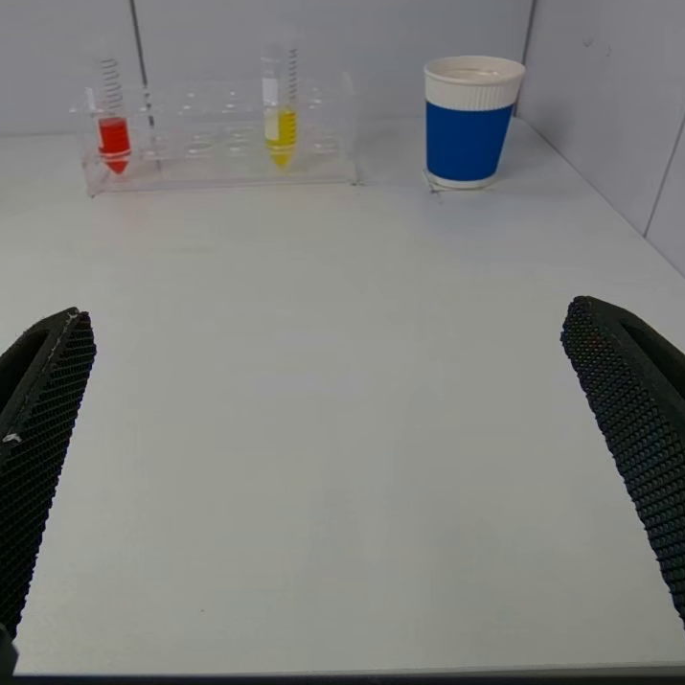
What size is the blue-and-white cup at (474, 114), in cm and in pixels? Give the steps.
Physical span ≈ 11.1 cm
Edges: (474, 56), (474, 188)
Span in pixels = 188 - 56 = 132 px
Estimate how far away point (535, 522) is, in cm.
25.8
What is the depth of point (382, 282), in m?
0.41
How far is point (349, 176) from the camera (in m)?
0.55
